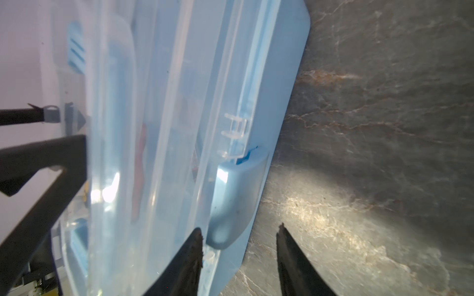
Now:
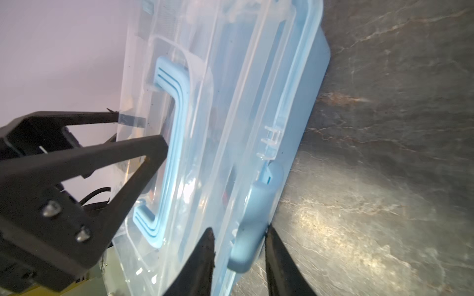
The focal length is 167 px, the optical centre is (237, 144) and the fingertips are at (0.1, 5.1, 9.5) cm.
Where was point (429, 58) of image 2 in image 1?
[429, 18]
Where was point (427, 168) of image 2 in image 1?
[427, 154]
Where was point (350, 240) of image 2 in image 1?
[341, 242]
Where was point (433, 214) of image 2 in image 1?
[435, 209]
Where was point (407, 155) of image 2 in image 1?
[404, 140]
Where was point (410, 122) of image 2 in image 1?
[407, 99]
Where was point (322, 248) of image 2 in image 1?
[309, 252]
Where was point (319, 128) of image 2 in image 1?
[301, 114]
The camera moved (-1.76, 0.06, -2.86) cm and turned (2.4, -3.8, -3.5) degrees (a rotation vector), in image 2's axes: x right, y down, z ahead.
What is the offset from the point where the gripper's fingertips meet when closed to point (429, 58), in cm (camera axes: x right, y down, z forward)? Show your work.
In image 1: (429, 18)
Lens distortion: small
With the camera's turn undone = (429, 18) rotated by (-2.4, 3.8, 3.5) degrees = (458, 31)
Parallax in x = 458 - 429 = 29 px
Pixels from centre = 458 - 237 = 221 px
Depth = (focal length * move right - pixels from centre * move ahead) / parallax = (167 * (-1.76) - 221 * (-2.86)) / 29 = (-293.92 - (-632.06)) / 29 = 338.14 / 29 = 11.7 cm
Right of the camera ~ 13.6 cm
Down from the camera ~ -5.6 cm
From the fingertips = (right, down, depth) - fingertips = (13.6, -5.6, 11.7) - (0.1, 5.1, 9.5) = (13.5, -10.7, 2.2) cm
Between the fingers? no
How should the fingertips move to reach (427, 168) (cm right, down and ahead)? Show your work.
In image 1: (427, 154)
Lens distortion: small
With the camera's turn undone = (427, 154) rotated by (-2.4, 3.8, 3.5) degrees = (454, 175)
Parallax in x = 454 - 427 = 27 px
Pixels from centre = 454 - 237 = 217 px
Depth = (focal length * move right - pixels from centre * move ahead) / parallax = (167 * (-1.76) - 217 * (-2.86)) / 27 = (-293.92 - (-620.62)) / 27 = 326.7 / 27 = 12.1 cm
Right of the camera ~ 13.9 cm
Down from the camera ~ 1.6 cm
From the fingertips = (right, down, depth) - fingertips = (13.9, 1.6, 12.1) - (0.1, 5.1, 9.5) = (13.8, -3.5, 2.6) cm
Between the fingers? no
